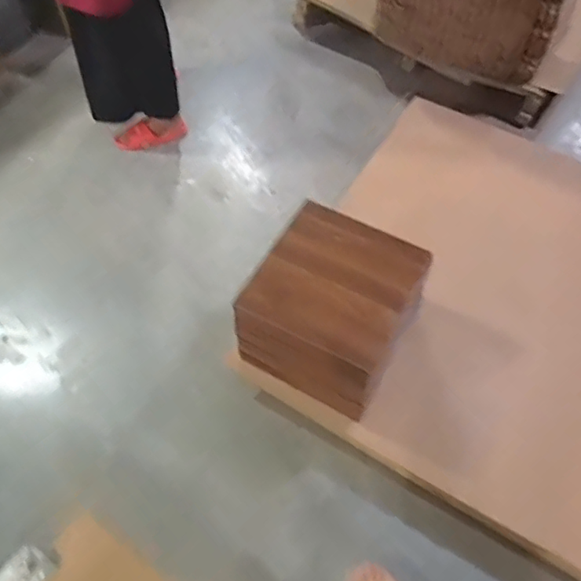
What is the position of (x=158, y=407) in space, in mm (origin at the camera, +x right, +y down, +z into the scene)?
(-307, 273, 1316)

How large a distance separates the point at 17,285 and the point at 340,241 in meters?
1.002

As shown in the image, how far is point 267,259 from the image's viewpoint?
1225 mm

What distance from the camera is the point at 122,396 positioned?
4.601 ft

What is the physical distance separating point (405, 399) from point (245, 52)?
1.604 metres

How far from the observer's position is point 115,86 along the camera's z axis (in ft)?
5.785

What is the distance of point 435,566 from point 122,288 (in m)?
1.068

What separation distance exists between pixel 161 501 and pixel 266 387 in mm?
374

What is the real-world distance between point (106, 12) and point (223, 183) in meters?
0.572

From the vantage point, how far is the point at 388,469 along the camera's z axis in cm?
137.1

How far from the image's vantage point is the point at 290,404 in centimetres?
141.8

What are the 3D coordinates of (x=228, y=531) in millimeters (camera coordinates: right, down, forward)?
(-131, 510, 1202)

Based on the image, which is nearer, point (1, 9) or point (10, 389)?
point (10, 389)

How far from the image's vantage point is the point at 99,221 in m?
1.799

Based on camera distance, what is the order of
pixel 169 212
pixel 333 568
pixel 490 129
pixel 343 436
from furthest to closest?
pixel 490 129, pixel 169 212, pixel 343 436, pixel 333 568

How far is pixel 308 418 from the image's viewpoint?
1420mm

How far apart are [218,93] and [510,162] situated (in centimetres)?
110.5

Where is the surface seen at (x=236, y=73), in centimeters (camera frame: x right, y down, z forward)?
(-20.8, -84.1, 219.6)

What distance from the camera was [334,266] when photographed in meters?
1.248

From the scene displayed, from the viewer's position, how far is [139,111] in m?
1.851

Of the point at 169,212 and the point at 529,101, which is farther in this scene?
the point at 529,101

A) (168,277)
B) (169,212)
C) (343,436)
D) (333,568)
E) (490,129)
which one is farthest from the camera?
(490,129)

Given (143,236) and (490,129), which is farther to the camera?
(490,129)
